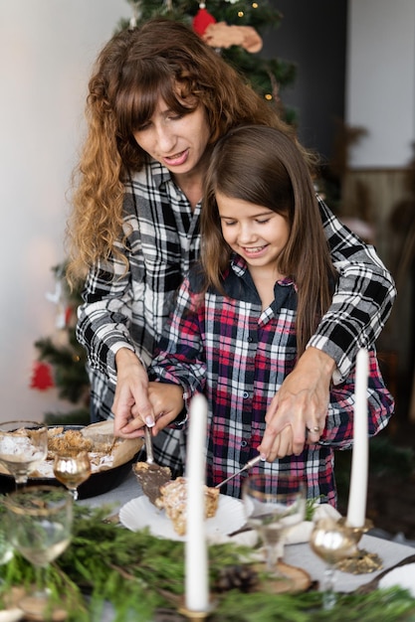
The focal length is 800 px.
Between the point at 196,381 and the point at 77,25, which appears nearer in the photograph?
the point at 196,381

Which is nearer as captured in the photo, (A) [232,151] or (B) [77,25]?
(A) [232,151]

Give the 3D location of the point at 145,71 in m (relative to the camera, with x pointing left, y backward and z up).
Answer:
(0.13, -1.74, 0.52)

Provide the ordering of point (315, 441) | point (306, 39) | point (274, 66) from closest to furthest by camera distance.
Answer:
point (315, 441)
point (274, 66)
point (306, 39)

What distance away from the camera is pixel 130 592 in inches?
42.9

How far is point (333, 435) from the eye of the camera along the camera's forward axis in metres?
1.70

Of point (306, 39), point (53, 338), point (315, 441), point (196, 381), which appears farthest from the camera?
point (306, 39)

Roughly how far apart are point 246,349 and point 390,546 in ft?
2.24

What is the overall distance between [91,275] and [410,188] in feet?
15.4

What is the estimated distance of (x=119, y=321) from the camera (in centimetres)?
202

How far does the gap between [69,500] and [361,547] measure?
51 cm

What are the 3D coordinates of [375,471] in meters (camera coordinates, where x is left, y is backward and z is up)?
(-0.70, -3.32, -0.66)

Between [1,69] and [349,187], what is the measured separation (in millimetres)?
4047

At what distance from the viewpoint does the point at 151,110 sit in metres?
1.75

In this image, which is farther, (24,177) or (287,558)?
(24,177)

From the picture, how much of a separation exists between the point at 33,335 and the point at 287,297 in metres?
1.70

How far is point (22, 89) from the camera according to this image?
3.09 m

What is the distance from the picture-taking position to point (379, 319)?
1799mm

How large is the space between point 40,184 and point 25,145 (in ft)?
0.55

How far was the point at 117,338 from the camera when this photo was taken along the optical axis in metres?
1.88

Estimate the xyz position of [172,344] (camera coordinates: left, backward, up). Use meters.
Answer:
(0.09, -2.01, -0.08)

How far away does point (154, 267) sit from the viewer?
2.06 meters

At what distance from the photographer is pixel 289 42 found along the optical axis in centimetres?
506
